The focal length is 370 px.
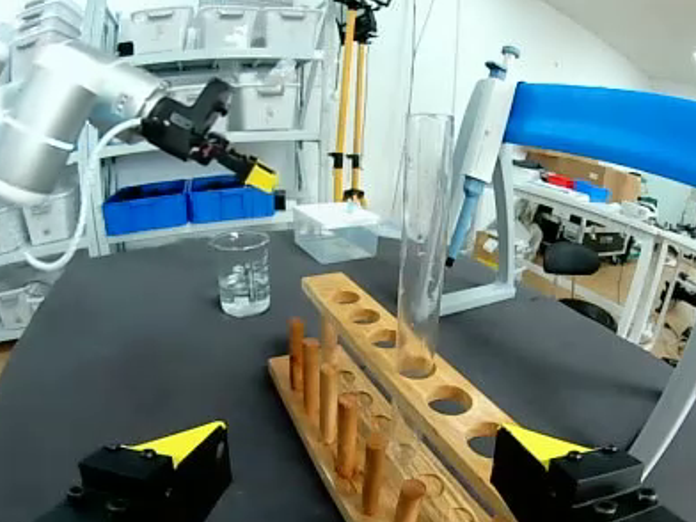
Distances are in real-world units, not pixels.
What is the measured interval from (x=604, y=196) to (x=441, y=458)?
2.17 meters

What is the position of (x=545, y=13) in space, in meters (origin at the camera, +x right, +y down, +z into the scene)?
(1.920, -2.564, 2.767)

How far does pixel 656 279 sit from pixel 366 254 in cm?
156.3

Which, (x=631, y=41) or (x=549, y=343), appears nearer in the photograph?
(x=549, y=343)

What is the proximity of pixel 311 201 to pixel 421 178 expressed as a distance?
202.3cm

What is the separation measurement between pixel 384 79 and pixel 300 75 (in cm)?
71.3

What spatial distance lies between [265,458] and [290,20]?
190.5 cm

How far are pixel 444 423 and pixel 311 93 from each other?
7.089ft

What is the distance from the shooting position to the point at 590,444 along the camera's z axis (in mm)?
218

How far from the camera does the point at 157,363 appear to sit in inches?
12.44

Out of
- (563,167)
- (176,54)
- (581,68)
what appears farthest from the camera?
(581,68)

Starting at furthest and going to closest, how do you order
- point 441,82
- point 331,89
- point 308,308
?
point 441,82, point 331,89, point 308,308

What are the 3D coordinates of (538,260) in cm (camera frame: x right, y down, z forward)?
(165.8, -3.7, 297.0)

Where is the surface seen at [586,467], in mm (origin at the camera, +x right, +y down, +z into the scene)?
(49, 41, 57)

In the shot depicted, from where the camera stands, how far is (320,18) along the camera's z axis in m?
1.65

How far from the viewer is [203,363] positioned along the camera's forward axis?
1.054 ft

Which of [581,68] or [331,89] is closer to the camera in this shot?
[331,89]

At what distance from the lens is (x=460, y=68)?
263.8 cm

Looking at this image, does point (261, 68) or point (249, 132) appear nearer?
point (249, 132)

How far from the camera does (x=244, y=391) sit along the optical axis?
0.943 ft

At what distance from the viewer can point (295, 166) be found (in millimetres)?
2321

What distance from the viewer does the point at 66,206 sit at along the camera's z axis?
1448 millimetres

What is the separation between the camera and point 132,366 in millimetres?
308
